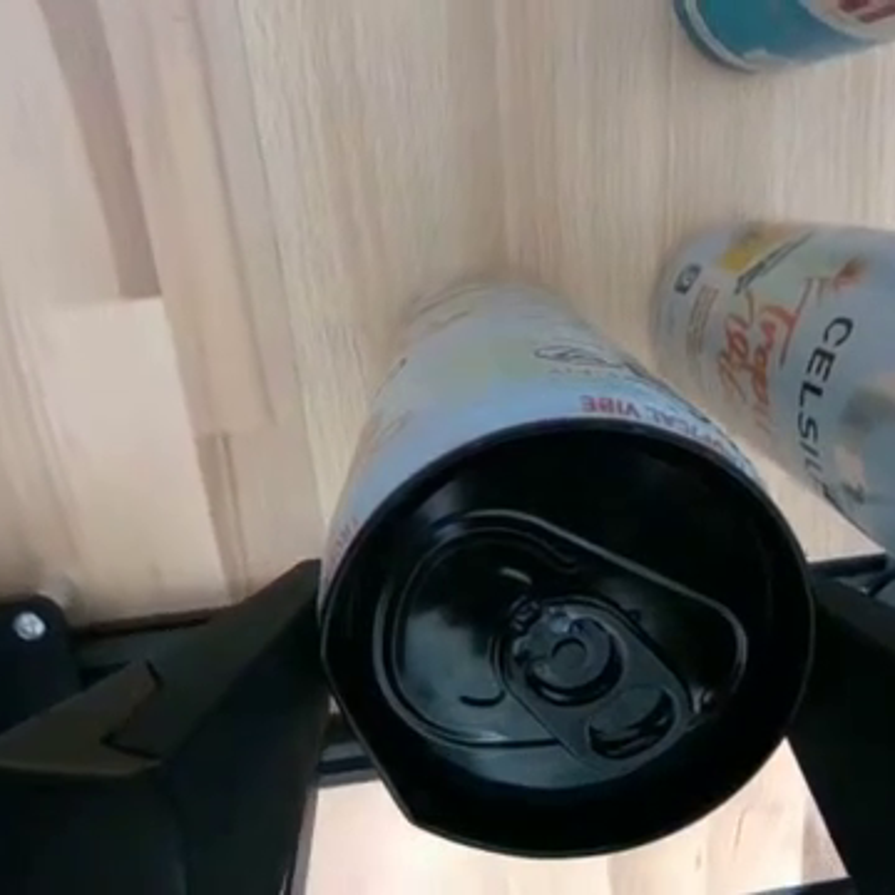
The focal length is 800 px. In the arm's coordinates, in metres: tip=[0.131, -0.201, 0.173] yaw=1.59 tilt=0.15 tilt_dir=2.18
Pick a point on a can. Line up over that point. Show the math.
Can: at (568, 607)
Spot straight below the gripper: (560, 586)
Offset right in the picture ≈ -0.003 m
Offset up in the picture ≈ 0.006 m (as if seen from straight overhead; perspective puts the point's pixel below the landing spot)
Picture right, in the arm's axes = (cos(yaw), sin(yaw)) = (cos(1.59), sin(1.59)) = (-0.019, 1.000)
Picture up, in the arm's axes = (-sin(yaw), cos(yaw)) = (-1.000, -0.019)
Move = offset right * picture right + offset up * picture up = -0.003 * (-0.019, 1.000) + 0.006 * (-1.000, -0.019) = (-0.006, -0.003) m
Target = tip + move = (0.131, -0.201) + (-0.006, -0.003) = (0.125, -0.204) m
Length of the move = sqrt((-0.006)^2 + (-0.003)^2) = 0.007 m
Lined up before the move (within 0.02 m)? 0.007 < 0.02, so yes
